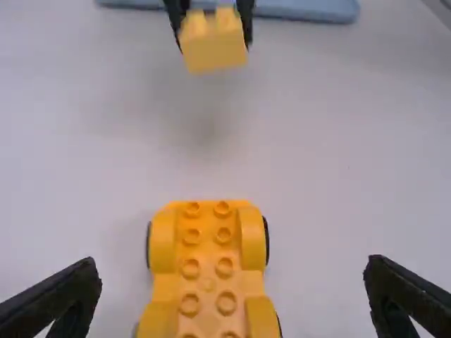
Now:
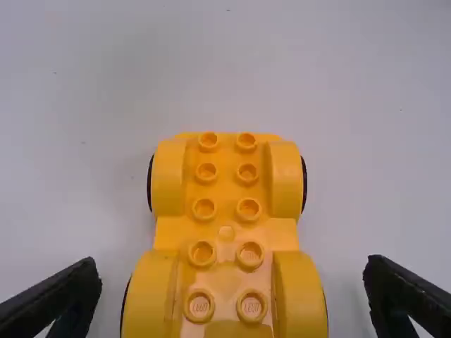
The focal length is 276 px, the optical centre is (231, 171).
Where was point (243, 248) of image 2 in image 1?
[221, 296]
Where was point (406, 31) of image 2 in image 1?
[354, 95]
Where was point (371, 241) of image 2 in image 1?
[325, 282]
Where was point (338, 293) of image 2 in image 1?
[300, 327]
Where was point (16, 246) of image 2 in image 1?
hidden
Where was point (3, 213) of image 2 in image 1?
[23, 274]
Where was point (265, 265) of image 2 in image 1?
[238, 310]
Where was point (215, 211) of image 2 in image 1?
[199, 268]
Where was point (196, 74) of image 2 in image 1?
[181, 141]
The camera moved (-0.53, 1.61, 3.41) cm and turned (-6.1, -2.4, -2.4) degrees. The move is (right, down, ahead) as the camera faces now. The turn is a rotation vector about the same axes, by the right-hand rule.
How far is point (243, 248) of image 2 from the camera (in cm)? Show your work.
Match in image 1: (221, 296)
Lens distortion: small
Corrected for the turn = (221, 296) rotated by (6.1, 2.4, 2.4) degrees = (228, 262)
Parallax in x = 228 - 243 = -15 px
Pixels from centre = 228 - 231 = -3 px
Depth = (focal length · move right - pixels from centre · move ahead) / parallax = (276 · (-0.53) - (-3) · 3.41) / (-15) = (-146.28 - (-10.23)) / (-15) = -136.05 / (-15) = 9.1 cm
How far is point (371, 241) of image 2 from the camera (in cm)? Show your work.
Match in image 1: (325, 282)
Lens distortion: small
Corrected for the turn = (325, 282) rotated by (6.1, 2.4, 2.4) degrees = (330, 254)
Parallax in x = 330 - 371 = -41 px
Pixels from centre = 330 - 231 = 99 px
Depth = (focal length · move right - pixels from centre · move ahead) / parallax = (276 · (-0.53) - 99 · 3.41) / (-41) = (-146.28 - 337.59) / (-41) = -483.87 / (-41) = 11.8 cm
